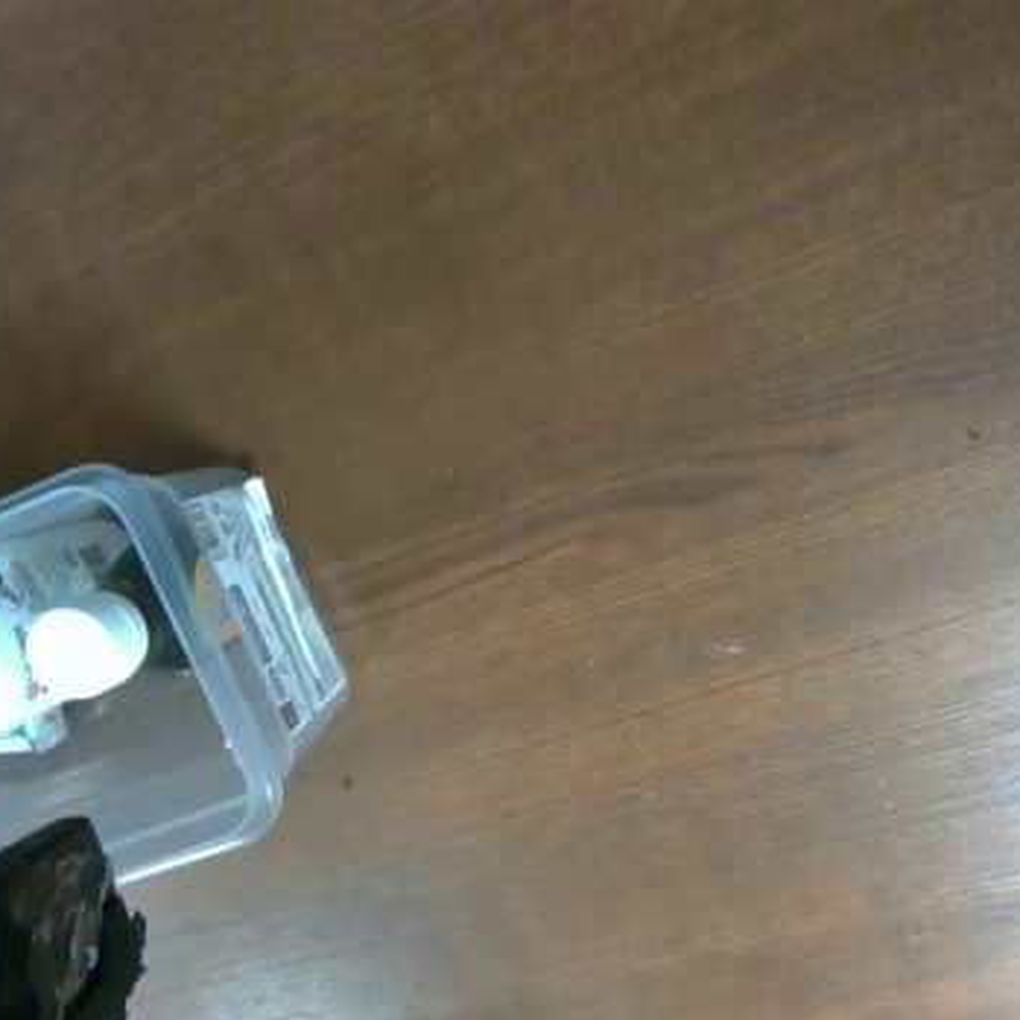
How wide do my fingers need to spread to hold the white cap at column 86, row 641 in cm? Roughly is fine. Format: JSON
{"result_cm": 4}
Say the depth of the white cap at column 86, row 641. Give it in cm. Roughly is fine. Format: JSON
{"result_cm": 29}
